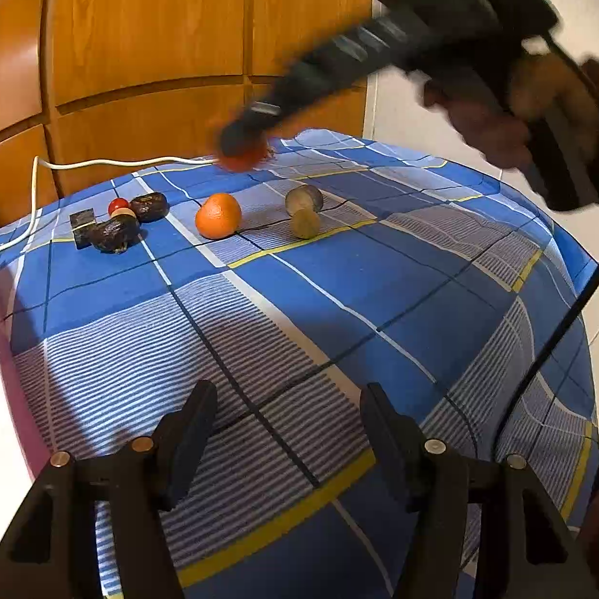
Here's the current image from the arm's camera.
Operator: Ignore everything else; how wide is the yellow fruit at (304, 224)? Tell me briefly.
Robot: Something like 2.5cm.
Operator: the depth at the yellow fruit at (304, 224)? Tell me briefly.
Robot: 23.6cm, roughly.
